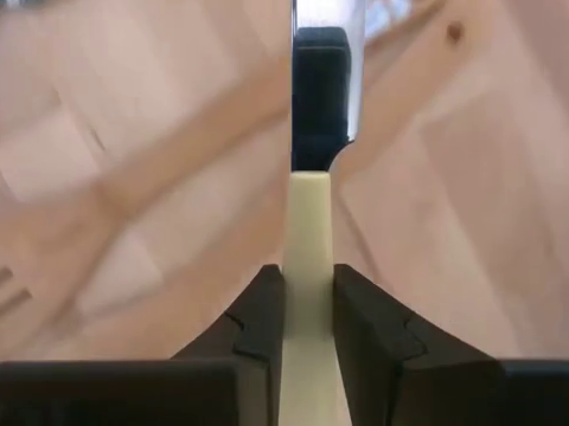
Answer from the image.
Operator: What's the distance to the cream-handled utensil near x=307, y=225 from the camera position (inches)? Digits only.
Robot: 3.8
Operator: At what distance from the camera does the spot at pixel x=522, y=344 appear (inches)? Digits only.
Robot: 7.7
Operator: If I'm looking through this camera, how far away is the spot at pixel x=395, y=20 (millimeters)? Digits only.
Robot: 176
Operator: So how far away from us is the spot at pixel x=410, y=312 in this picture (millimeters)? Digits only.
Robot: 76
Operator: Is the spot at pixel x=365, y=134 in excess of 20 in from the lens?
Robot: no
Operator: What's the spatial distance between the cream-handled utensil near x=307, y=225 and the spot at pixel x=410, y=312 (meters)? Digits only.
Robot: 0.032
